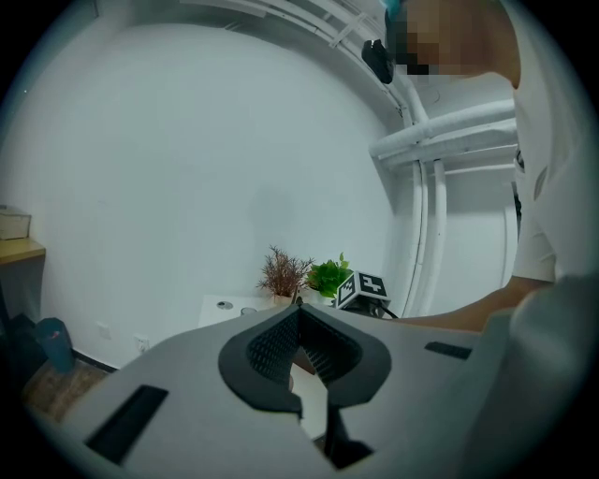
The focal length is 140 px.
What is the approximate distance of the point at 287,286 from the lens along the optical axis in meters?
0.56

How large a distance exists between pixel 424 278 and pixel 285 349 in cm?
124.7

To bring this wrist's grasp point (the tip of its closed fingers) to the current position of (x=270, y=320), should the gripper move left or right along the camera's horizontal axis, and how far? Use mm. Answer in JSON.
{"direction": "left", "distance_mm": 26}

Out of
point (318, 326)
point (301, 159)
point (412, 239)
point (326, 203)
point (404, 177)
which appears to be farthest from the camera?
point (404, 177)

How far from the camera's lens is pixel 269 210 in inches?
27.12

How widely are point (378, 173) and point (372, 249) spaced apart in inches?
28.05

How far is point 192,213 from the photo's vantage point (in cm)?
52.2

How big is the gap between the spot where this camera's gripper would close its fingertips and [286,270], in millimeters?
470

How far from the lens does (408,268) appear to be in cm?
94.5

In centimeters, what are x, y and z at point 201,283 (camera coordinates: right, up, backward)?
(-43.8, -20.4, -55.3)

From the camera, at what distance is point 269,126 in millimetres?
647

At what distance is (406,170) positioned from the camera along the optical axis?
3.941ft

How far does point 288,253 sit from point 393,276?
1.18 meters

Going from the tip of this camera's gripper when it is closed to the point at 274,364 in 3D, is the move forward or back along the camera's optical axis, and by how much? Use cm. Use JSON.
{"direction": "back", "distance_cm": 4.1}

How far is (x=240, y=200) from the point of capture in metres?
0.62

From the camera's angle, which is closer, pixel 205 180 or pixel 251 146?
pixel 205 180

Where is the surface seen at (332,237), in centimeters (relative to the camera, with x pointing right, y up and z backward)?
(22.2, 0.6, -90.2)

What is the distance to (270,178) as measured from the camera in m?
0.68

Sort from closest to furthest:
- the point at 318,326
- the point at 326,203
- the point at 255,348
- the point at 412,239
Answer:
the point at 255,348 < the point at 318,326 < the point at 326,203 < the point at 412,239

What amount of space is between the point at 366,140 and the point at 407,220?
0.88 meters

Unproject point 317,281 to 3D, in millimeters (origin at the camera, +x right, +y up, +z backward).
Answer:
(89, -200, -637)

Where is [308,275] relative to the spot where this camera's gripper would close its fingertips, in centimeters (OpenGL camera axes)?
(3.9, -12.3, -54.0)

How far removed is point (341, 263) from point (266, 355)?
2.085 ft

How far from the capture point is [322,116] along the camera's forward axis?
2.668ft

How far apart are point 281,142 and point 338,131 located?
516mm

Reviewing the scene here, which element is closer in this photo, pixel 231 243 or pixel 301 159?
pixel 231 243

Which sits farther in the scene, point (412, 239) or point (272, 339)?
point (412, 239)
